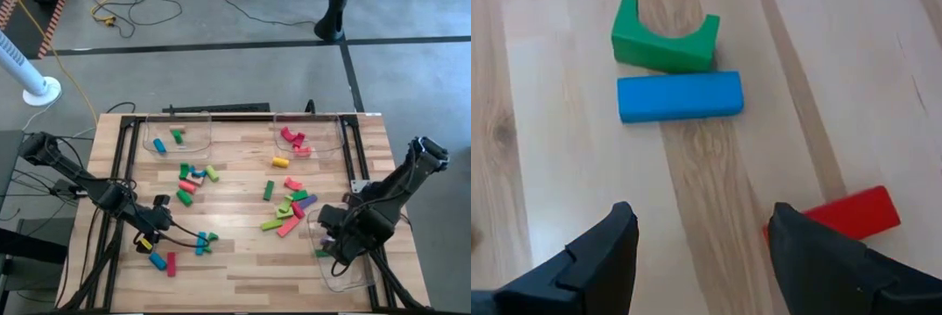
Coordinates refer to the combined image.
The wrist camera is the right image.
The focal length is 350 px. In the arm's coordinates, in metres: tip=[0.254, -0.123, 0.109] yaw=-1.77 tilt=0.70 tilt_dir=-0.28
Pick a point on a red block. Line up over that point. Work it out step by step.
Red block: pixel (850, 212)
Going straight down, the gripper lands at: (677, 253)
Error right in the image ≈ 0.099 m
Error up in the image ≈ 0.021 m
Image right, in the arm's axes = (cos(yaw), sin(yaw)) = (cos(-1.77), sin(-1.77)) = (-0.198, -0.980)
Image up, in the arm's axes = (-sin(yaw), cos(yaw)) = (0.980, -0.198)
Move = error right × image right + error up × image up = 0.099 × (-0.198, -0.980) + 0.021 × (0.980, -0.198) = (0.001, -0.101) m
New position = tip + move = (0.254, -0.123) + (0.001, -0.101) = (0.255, -0.224) m
Length of the move = √(0.001² + (-0.101)²) = 0.101 m
Already lined up (within 0.02 m)? 0.101 ≥ 0.02, so no
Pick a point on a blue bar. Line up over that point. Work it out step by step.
Blue bar: pixel (679, 95)
Going straight down, the gripper lands at: (677, 253)
Error right in the image ≈ 0.000 m
Error up in the image ≈ 0.089 m
Image right, in the arm's axes = (cos(yaw), sin(yaw)) = (cos(-1.77), sin(-1.77)) = (-0.198, -0.980)
Image up, in the arm's axes = (-sin(yaw), cos(yaw)) = (0.980, -0.198)
Move = error right × image right + error up × image up = 0.000 × (-0.198, -0.980) + 0.089 × (0.980, -0.198) = (0.087, -0.018) m
New position = tip + move = (0.254, -0.123) + (0.087, -0.018) = (0.341, -0.141) m
Length of the move = √(0.087² + (-0.018)²) = 0.089 m
Already lined up (within 0.02 m)? 0.089 ≥ 0.02, so no
